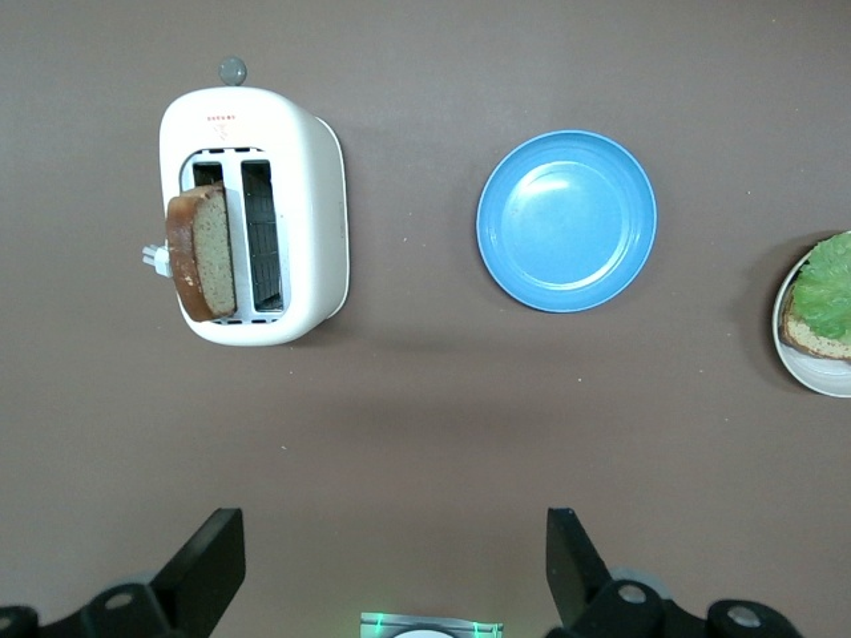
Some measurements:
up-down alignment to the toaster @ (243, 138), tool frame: Up by 7.6 in.
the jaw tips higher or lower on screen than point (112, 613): Higher.
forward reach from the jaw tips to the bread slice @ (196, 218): 9.0 in.
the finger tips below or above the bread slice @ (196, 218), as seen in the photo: Below.
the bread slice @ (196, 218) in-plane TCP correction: Left by 6.5 in, up by 4.8 in.
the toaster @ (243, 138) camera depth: 16.7 in.
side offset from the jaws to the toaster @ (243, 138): Left by 5.6 in.
